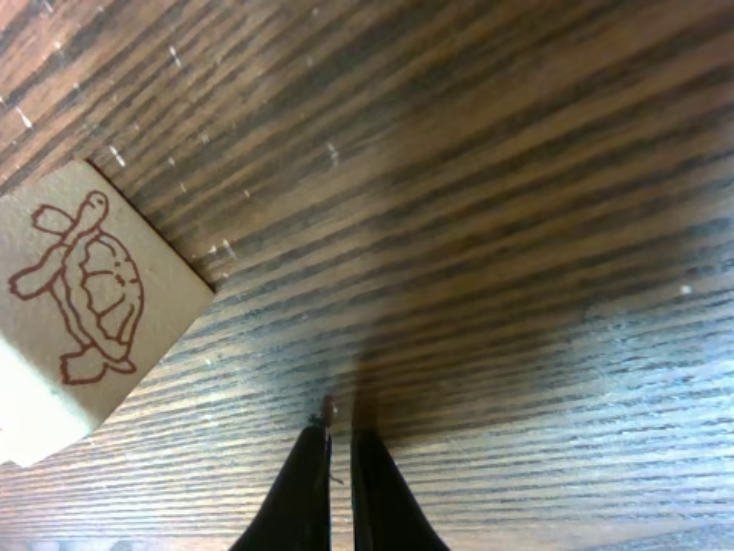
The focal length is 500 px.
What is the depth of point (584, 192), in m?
0.06
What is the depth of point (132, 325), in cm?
7.3
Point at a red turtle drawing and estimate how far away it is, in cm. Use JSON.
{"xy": [104, 291], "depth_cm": 7.2}
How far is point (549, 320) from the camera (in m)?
0.07
